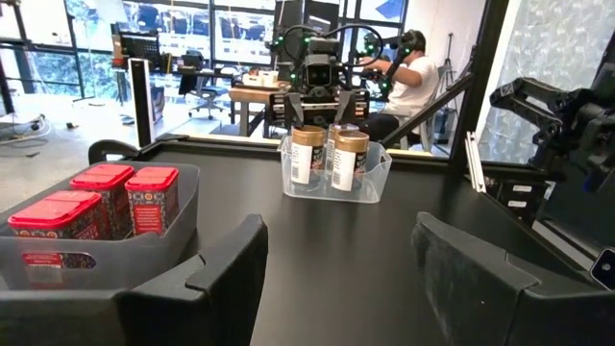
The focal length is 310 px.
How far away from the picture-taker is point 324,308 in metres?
0.282

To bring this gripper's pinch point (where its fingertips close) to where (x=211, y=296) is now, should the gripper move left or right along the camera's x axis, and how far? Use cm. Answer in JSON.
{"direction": "left", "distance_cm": 2.9}

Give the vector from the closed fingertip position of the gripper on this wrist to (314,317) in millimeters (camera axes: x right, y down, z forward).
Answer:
(-6, 105, 162)

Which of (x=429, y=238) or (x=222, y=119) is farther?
(x=222, y=119)

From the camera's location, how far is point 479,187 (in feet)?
1.866

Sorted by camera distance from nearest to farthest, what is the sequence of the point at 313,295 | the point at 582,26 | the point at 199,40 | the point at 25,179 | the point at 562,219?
the point at 313,295 → the point at 582,26 → the point at 562,219 → the point at 25,179 → the point at 199,40

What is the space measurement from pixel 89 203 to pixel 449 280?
1.072ft

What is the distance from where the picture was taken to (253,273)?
8.4cm

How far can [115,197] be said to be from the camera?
344mm

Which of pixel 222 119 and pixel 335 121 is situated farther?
pixel 222 119

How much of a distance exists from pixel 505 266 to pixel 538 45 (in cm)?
234.1

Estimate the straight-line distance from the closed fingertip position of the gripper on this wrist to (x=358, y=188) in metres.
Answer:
0.396

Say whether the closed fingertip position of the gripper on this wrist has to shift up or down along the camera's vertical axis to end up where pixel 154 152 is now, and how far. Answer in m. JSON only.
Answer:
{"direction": "up", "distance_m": 0.065}

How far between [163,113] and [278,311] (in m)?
3.256

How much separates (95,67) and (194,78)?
43.73 inches

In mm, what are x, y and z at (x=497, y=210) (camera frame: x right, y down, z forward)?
(297, 54, 490)

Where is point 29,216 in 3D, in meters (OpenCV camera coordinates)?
(-0.234, 0.034, 0.257)

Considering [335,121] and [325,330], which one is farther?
[335,121]

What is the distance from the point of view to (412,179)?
577 mm

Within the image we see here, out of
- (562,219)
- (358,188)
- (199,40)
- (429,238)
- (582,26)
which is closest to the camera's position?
(429,238)

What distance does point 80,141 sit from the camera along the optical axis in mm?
2853

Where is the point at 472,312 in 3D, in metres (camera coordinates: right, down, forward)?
(0.038, 0.032, 0.072)

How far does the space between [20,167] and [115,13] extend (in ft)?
5.371

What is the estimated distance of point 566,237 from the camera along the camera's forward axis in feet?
5.898

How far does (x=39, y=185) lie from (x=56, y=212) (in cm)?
243.0

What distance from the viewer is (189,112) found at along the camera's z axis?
307.6 cm

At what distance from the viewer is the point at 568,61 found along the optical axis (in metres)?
1.670
